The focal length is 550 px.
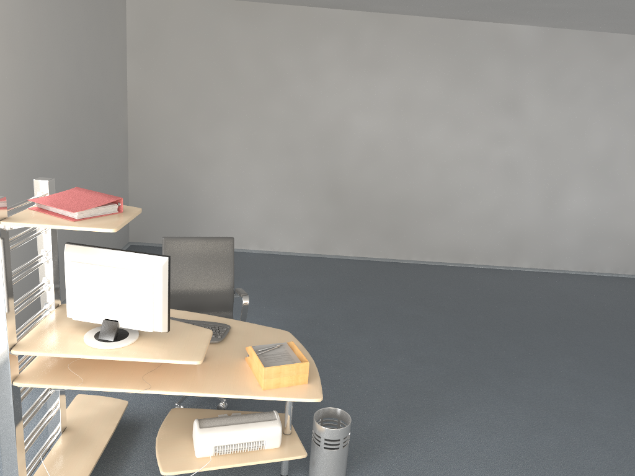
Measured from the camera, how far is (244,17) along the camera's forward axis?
6.33 m

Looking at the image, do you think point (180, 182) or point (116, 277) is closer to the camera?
point (116, 277)

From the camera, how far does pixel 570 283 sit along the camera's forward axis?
269 inches

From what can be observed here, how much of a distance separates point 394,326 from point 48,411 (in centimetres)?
310

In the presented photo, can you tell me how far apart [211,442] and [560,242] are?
19.2ft

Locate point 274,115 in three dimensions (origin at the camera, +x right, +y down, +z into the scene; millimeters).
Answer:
(-520, -1477, 6634)

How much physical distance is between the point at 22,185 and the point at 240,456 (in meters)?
2.76

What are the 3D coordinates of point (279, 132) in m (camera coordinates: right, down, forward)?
(-0.46, -1.29, 6.69)

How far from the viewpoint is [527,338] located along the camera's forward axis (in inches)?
202

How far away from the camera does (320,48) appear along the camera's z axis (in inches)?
254

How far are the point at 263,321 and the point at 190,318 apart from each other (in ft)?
6.05

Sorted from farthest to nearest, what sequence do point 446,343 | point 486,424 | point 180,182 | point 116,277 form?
point 180,182, point 446,343, point 486,424, point 116,277

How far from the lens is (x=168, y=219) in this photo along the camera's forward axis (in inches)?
273

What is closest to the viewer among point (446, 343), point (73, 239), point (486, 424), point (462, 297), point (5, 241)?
point (5, 241)

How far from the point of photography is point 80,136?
17.1ft

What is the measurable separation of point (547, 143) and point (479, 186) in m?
0.96

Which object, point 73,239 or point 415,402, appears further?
point 73,239

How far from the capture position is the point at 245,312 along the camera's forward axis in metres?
3.54

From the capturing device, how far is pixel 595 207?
7.05m

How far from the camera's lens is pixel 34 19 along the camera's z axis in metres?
4.18

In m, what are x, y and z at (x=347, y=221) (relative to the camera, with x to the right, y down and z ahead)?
(0.38, -0.21, 7.01)

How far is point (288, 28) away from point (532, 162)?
11.2ft

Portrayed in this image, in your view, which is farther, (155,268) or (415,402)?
(415,402)
